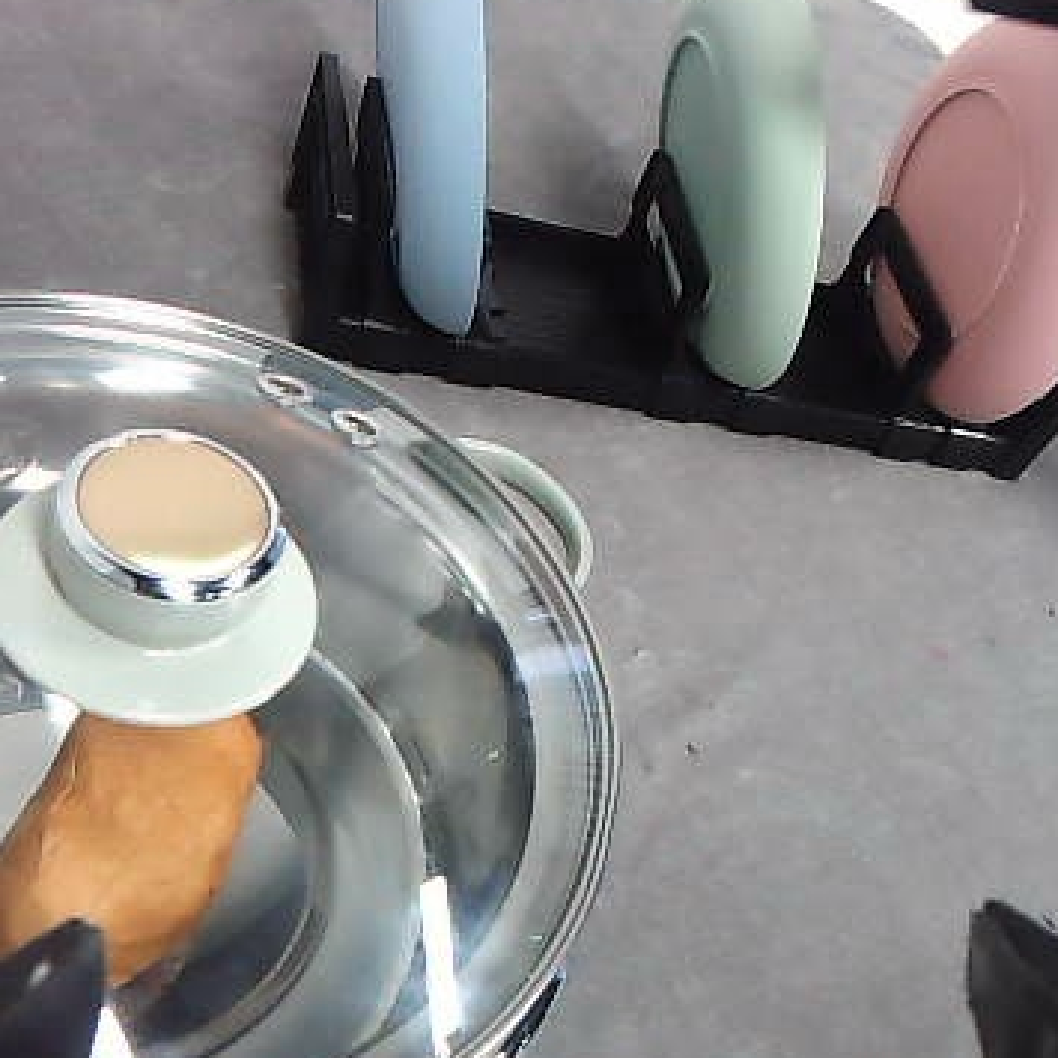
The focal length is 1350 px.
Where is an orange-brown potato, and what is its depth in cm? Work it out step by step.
Position in the image: (123, 838)
Opposite edges: (36, 791), (210, 895)
Size in pixels = √((210 - 36)² + (895 - 791)²) = 203 px
True size ≈ 5.0 cm
Depth = focal length · true size / size in pixels = 1350 · 5.0 / 203 = 33.3 cm
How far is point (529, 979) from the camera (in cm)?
31.1
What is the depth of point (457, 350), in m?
0.628
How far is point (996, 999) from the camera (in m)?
0.118
